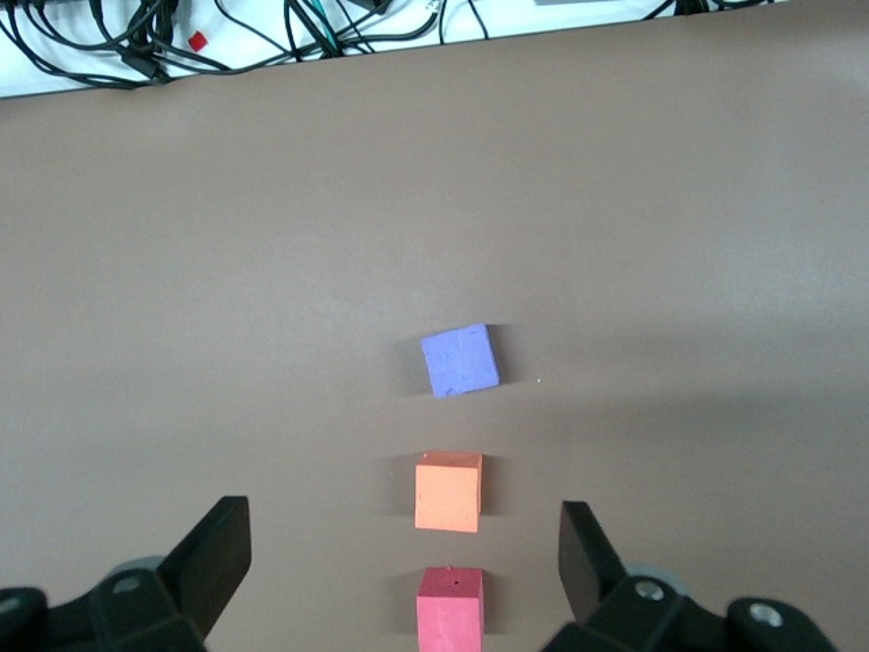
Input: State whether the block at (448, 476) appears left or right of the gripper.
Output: To reach the block at (448, 476), the hand has to go right.
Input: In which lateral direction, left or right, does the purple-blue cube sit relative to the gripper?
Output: For alignment with the purple-blue cube, the direction of travel is right.
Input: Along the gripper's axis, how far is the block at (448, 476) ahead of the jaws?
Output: The forward distance from the fingertips along the gripper's axis to the block at (448, 476) is 316 millimetres.
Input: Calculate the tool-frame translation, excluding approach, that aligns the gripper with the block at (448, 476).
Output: In the gripper's own frame, pointing the fingers straight at the block at (448, 476) calls for a shift of 19 millimetres to the right and 100 millimetres down.
